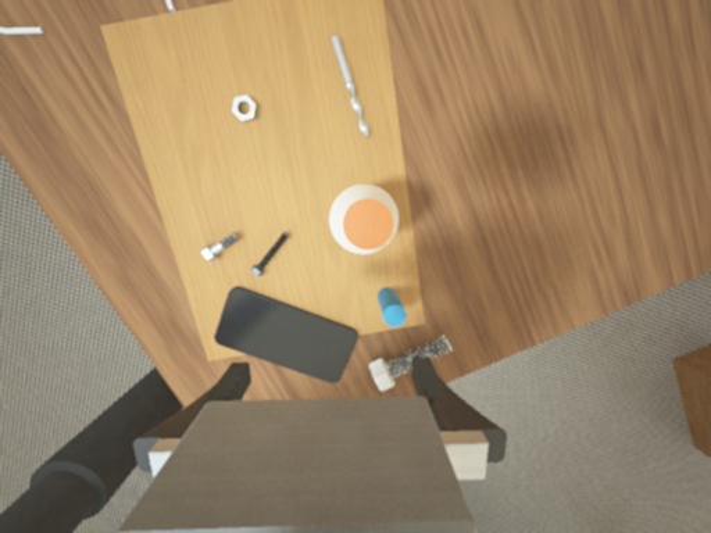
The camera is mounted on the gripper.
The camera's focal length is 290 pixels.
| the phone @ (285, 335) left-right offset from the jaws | left: 63 mm |
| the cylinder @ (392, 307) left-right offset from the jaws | right: 48 mm |
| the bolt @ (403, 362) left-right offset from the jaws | right: 67 mm |
